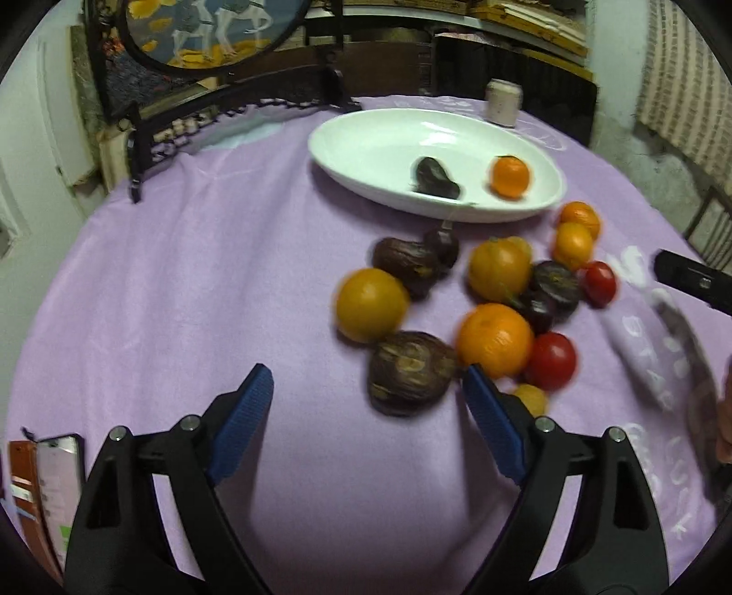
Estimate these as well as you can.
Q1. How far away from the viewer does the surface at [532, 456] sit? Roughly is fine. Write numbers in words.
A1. six centimetres

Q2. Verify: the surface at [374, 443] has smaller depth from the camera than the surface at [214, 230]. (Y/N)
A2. Y

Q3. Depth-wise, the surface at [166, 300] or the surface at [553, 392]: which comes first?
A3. the surface at [553, 392]

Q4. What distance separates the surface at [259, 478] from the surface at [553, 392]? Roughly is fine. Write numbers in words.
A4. fifteen centimetres

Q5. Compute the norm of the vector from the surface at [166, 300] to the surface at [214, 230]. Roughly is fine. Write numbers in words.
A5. seven centimetres

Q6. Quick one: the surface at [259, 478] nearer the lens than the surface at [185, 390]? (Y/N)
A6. Y

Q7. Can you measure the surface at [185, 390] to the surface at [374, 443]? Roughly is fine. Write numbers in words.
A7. ten centimetres

